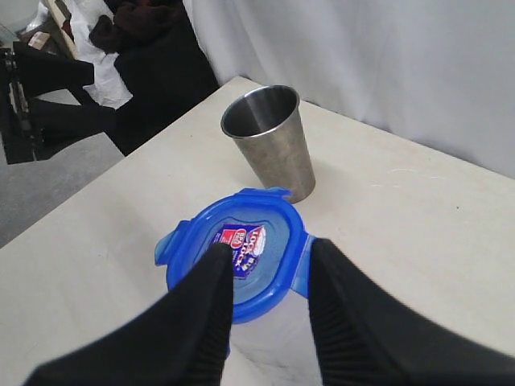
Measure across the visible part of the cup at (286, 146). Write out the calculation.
Actual span ≈ 14.0 cm
Edges: (247, 94), (315, 185)
Apparent span = sqrt((315 - 247)^2 + (185 - 94)^2) = 114 px
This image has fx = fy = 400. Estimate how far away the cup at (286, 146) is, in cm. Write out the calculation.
Distance from the camera = focal length * actual span / apparent span = 400 * 14.0 / 114 = 49.1 cm
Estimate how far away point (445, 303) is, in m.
0.35
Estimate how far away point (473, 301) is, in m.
0.34
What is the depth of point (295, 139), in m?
0.43
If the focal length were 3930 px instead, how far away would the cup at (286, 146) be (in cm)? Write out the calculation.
Distance from the camera = focal length * actual span / apparent span = 3930 * 14.0 / 114 = 482.6 cm
